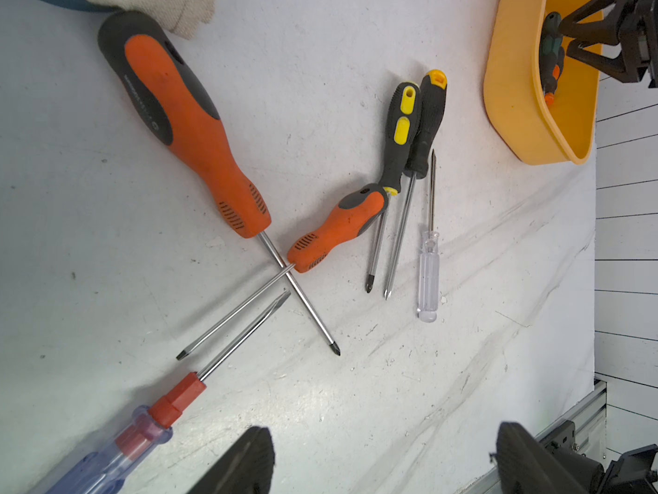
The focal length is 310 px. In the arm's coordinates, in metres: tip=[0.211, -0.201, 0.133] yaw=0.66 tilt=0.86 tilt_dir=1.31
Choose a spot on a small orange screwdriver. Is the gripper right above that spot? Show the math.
Small orange screwdriver: pixel (362, 205)
Going straight down, the gripper lands at: (237, 353)
Gap right in the picture ≈ 0.073 m
Gap up in the picture ≈ 0.085 m
Picture right, in the arm's axes = (cos(yaw), sin(yaw)) = (cos(0.66), sin(0.66)) = (0.790, 0.613)
Picture up, in the arm's axes = (-sin(yaw), cos(yaw)) = (-0.613, 0.790)
Move = gap right × picture right + gap up × picture up = 0.073 × (0.790, 0.613) + 0.085 × (-0.613, 0.790) = (0.006, 0.112) m
Goal = tip + move = (0.211, -0.201) + (0.006, 0.112) = (0.217, -0.089) m
Distance to move = √(0.006² + 0.112²) = 0.112 m
Lined up (within 0.02 m)? 0.112 ≥ 0.02, so no
